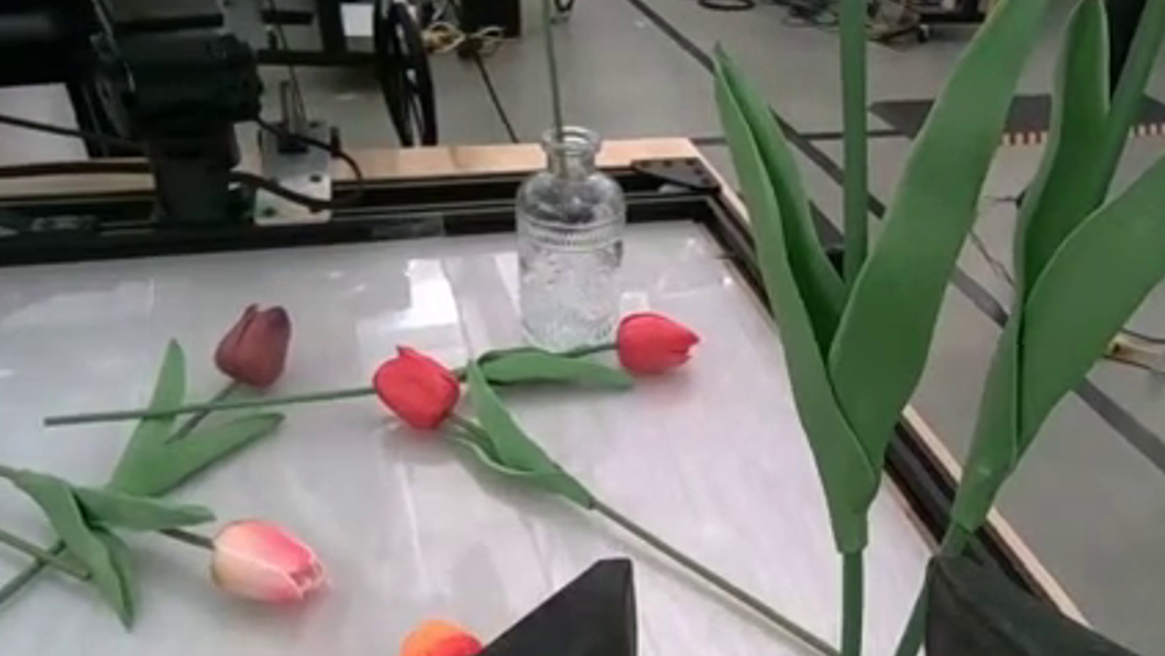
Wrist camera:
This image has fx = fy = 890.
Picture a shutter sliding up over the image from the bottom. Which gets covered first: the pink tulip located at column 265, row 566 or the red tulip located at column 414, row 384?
The pink tulip.

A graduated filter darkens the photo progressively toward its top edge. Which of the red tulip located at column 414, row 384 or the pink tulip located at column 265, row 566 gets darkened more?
The red tulip.

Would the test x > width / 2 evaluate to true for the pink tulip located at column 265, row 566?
No.

